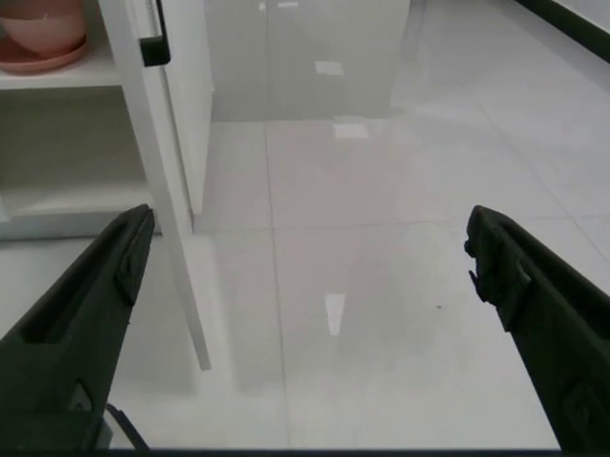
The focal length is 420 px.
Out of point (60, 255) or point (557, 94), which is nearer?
point (60, 255)

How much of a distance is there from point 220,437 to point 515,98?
148.1cm

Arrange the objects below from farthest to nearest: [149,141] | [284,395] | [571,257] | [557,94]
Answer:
1. [557,94]
2. [571,257]
3. [284,395]
4. [149,141]

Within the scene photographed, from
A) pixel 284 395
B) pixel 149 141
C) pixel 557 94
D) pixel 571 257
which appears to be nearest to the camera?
pixel 149 141

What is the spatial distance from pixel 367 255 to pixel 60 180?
72.3cm

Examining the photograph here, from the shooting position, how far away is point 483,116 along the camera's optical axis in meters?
1.434

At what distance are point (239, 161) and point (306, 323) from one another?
561 millimetres

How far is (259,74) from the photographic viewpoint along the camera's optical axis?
1.287 metres

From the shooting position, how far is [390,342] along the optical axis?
31.92 inches

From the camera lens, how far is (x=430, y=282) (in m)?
0.916

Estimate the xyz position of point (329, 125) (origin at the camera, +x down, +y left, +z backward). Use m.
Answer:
(-0.330, -0.080, -1.344)

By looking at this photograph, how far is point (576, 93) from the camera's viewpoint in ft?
5.181

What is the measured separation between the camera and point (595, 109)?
1.492 m

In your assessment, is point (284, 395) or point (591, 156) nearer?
point (284, 395)

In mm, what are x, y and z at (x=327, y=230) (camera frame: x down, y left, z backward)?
(6, -54, -1014)

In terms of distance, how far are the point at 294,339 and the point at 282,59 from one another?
86.5 cm

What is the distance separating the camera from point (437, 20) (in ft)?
6.717

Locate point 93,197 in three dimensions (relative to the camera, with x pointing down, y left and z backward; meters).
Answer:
(-0.067, 0.462, -0.892)

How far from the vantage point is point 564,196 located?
115.7 cm

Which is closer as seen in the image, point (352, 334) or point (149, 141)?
point (149, 141)

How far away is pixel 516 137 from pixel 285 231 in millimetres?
847

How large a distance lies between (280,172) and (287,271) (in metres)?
0.353

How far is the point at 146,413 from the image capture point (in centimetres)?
69.3
